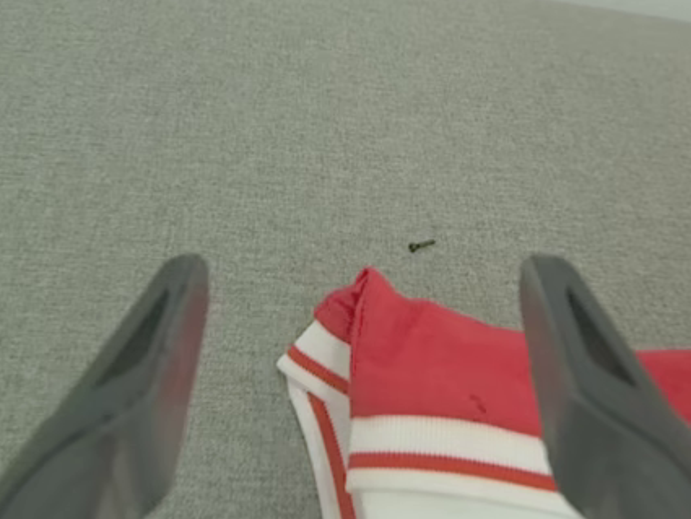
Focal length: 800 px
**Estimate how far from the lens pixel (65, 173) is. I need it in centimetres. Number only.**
26.0

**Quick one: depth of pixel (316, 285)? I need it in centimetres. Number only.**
24.1

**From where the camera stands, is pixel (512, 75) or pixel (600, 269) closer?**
pixel (600, 269)

